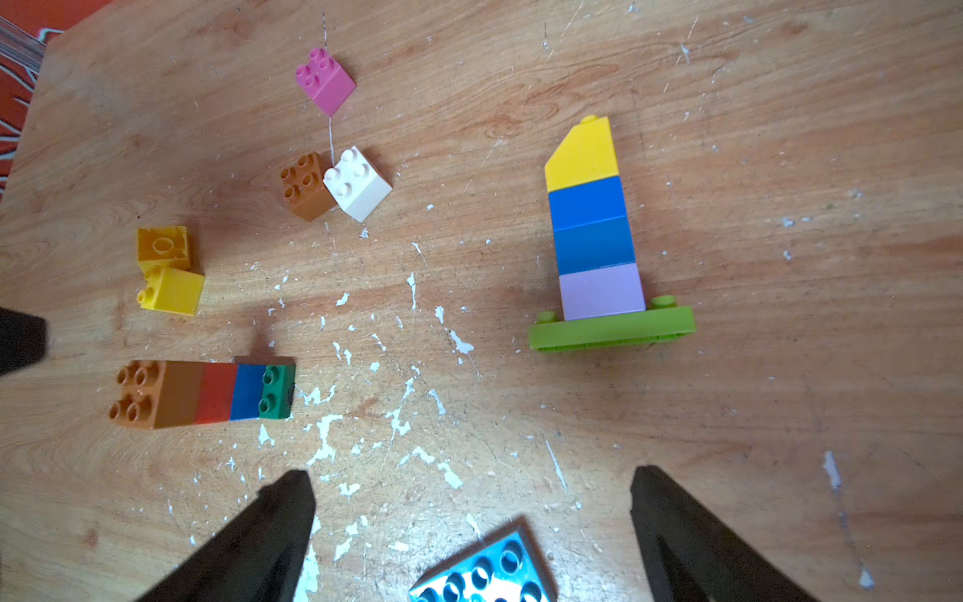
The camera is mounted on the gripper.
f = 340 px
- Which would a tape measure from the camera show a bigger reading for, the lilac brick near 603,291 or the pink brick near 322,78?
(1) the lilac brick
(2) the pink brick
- (2)
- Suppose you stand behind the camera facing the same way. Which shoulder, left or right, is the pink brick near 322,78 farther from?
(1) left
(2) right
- (2)
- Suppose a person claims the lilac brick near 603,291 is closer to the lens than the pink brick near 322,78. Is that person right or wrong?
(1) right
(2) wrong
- (1)
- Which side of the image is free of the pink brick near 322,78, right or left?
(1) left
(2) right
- (2)
